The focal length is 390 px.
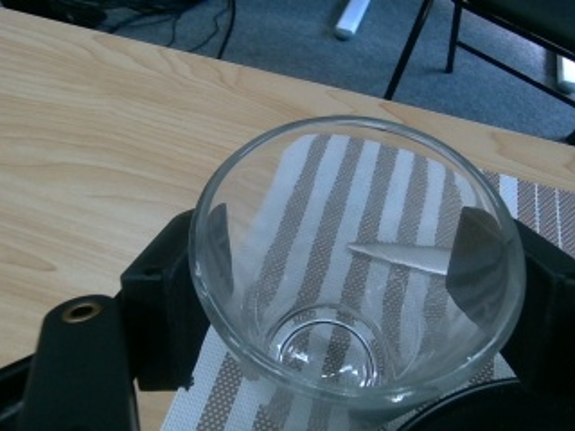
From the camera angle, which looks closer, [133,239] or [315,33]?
[133,239]

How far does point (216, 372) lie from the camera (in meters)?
0.182

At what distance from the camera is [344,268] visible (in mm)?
149

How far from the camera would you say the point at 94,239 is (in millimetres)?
218

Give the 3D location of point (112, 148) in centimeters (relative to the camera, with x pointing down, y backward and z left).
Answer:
(-4.3, -25.5, 11.3)

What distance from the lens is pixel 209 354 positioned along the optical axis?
0.186m

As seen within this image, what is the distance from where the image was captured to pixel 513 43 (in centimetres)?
135.2

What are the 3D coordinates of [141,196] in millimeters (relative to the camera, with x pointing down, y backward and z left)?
(-11, -235, 87)

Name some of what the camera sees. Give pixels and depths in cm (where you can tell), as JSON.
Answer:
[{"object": "clear drinking glass", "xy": [353, 270]}, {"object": "striped mat", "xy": [568, 223], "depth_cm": 22.9}]

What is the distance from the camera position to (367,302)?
0.513 feet

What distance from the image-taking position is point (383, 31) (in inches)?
55.33

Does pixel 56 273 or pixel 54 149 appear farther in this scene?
pixel 54 149

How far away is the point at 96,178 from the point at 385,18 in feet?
4.887

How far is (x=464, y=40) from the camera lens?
135.0 centimetres

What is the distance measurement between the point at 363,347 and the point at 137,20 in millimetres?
1576

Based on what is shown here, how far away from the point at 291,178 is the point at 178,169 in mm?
161

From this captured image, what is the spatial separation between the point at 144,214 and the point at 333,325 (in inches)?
5.04

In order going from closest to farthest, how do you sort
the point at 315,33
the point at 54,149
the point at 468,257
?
1. the point at 468,257
2. the point at 54,149
3. the point at 315,33
